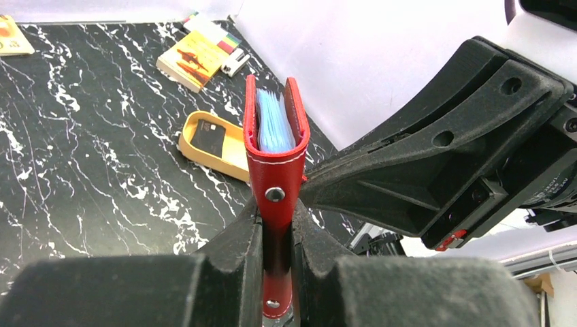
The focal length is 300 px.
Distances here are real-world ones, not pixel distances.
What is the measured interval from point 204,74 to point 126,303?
709mm

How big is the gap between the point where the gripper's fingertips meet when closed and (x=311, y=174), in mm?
24

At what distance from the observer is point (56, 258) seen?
0.108 ft

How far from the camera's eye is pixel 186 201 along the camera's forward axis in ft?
1.687

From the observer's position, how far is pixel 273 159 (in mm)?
93

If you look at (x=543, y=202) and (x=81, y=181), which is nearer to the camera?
(x=543, y=202)

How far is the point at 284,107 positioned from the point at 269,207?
41 millimetres

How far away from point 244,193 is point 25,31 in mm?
488

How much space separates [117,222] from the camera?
1.430 ft

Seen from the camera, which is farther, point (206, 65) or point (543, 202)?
point (206, 65)

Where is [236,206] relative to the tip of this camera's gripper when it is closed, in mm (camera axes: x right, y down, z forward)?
(-87, 58, 415)

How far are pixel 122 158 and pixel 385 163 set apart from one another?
1.552 ft

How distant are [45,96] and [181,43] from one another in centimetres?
31.4

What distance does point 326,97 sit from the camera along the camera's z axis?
849 millimetres

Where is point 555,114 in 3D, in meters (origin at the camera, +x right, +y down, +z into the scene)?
(0.116, -0.022, 0.124)

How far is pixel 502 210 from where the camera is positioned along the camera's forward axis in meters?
0.147

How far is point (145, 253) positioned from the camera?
0.437 meters

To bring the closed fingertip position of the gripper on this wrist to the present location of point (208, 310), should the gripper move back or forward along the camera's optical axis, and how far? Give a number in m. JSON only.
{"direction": "back", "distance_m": 0.105}

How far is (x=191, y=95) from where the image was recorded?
651 millimetres

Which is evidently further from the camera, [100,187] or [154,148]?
[154,148]

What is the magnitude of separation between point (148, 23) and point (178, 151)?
1.200 ft

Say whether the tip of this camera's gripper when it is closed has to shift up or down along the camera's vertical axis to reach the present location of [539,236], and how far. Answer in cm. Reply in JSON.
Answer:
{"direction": "down", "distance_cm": 14.1}

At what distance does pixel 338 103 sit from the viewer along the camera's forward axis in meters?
0.834

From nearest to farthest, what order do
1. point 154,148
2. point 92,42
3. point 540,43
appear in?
point 540,43 < point 154,148 < point 92,42

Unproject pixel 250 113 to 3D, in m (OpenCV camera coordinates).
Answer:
(-0.012, -0.020, 0.109)

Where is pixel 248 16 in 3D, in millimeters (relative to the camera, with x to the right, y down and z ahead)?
(-107, -465, 906)

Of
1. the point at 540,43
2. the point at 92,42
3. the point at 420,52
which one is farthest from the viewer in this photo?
the point at 420,52
